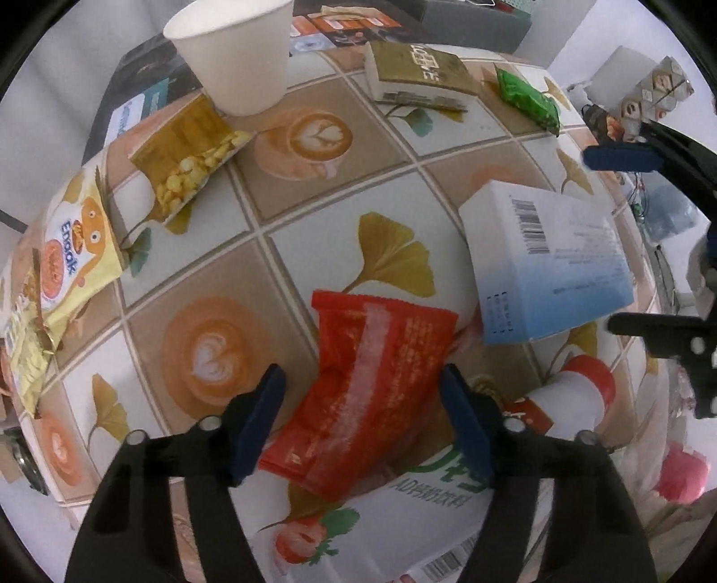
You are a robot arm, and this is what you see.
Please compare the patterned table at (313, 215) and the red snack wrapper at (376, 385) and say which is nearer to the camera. The red snack wrapper is nearer the lens.
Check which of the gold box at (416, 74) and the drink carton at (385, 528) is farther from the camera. The gold box sits farther back.
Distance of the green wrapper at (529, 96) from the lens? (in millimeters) The depth is 150 mm.
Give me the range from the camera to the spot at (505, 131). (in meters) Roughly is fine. 0.16 m, roughly.
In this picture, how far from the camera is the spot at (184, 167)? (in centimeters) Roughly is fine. Approximately 11 cm.
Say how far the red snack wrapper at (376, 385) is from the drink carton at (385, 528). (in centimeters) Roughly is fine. About 6 cm apart.
